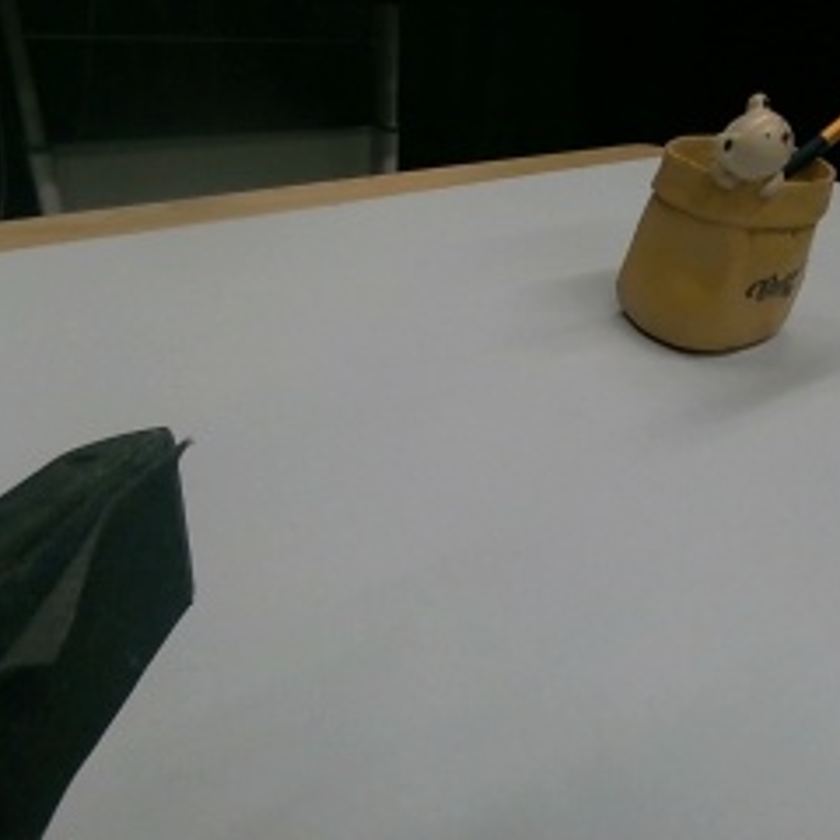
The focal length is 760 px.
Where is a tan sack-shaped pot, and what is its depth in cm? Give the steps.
Location: (712, 274)
Edges: (643, 220), (803, 271)
Size in the image = sqrt((803 - 643)^2 + (271 - 220)^2) = 168 px
Physical size ≈ 7.4 cm
Distance = focal length * physical size / size in the image = 760 * 7.4 / 168 = 33.5 cm
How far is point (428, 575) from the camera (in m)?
0.218
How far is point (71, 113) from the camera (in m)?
1.507
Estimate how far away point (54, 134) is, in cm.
150.0
